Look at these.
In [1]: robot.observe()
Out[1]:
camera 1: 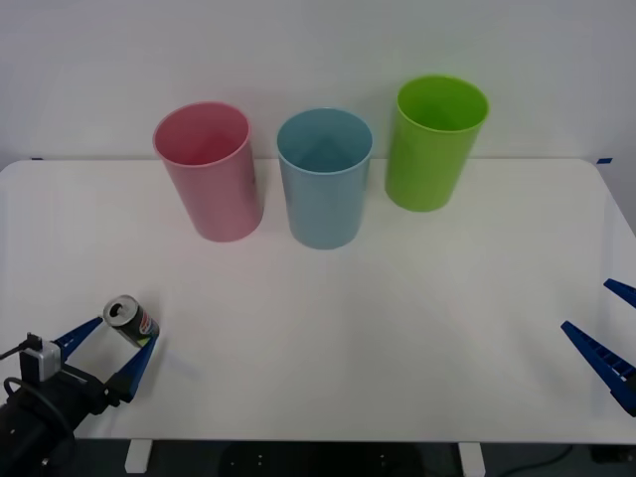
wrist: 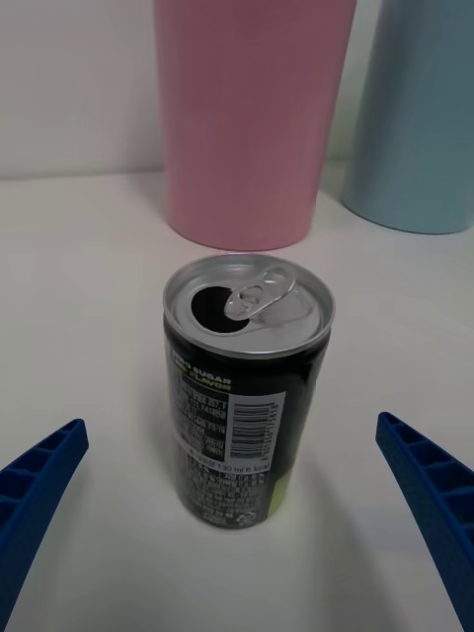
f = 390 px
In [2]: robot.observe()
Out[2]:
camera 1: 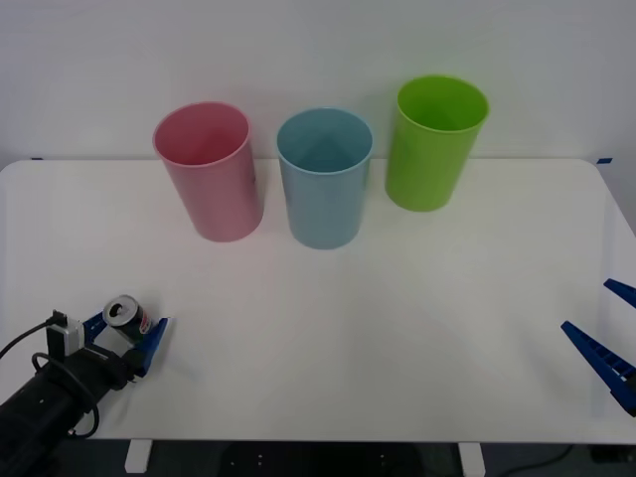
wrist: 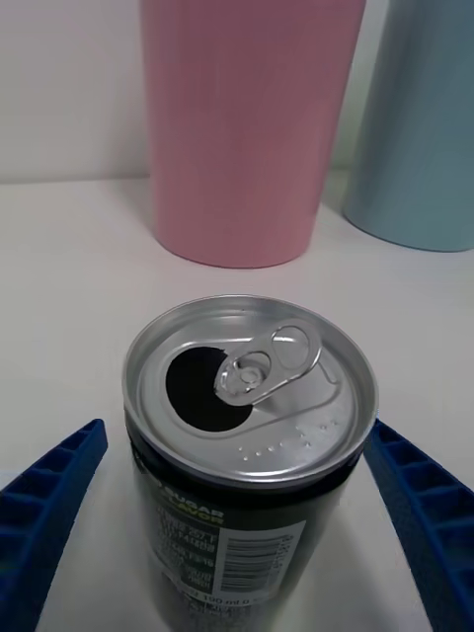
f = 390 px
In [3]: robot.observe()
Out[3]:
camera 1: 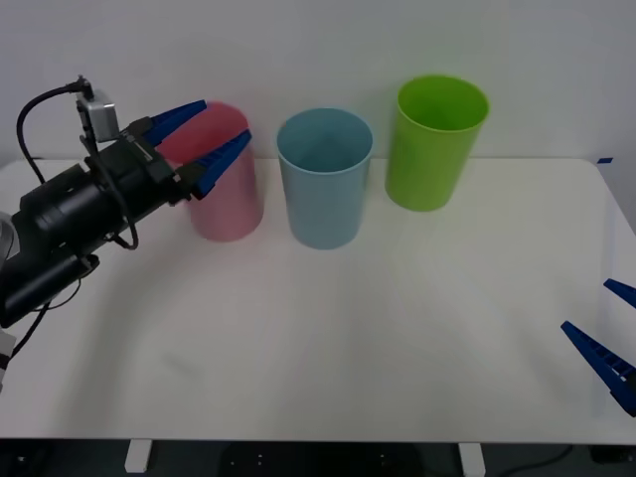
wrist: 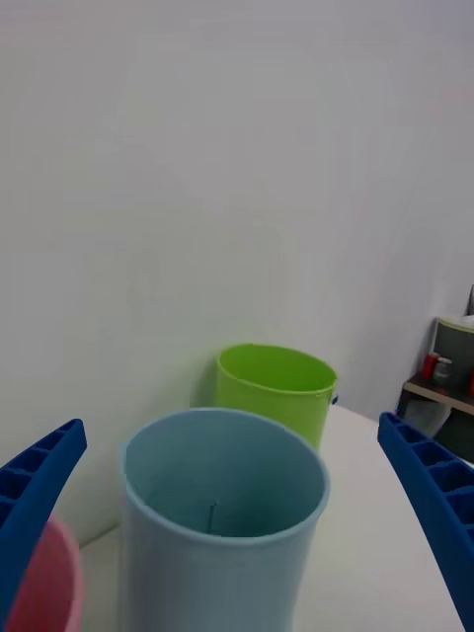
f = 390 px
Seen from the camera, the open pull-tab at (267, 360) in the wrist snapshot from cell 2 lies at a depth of 8.9 cm.
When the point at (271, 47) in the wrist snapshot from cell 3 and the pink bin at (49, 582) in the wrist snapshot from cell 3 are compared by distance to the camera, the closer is the pink bin at (49, 582) in the wrist snapshot from cell 3.
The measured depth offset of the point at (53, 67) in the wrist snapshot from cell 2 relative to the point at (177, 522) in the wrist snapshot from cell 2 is 31.3 cm.
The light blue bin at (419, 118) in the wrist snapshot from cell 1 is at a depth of 35.3 cm.
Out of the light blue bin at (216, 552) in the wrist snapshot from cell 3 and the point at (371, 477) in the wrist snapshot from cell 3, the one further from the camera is the point at (371, 477) in the wrist snapshot from cell 3.
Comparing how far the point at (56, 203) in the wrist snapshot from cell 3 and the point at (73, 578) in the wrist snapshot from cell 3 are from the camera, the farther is the point at (56, 203) in the wrist snapshot from cell 3.
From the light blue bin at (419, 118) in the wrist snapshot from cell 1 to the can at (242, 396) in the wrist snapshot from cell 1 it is 36.0 cm.
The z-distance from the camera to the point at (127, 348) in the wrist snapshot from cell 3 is 43.2 cm.
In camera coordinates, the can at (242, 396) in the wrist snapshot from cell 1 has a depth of 10.9 cm.
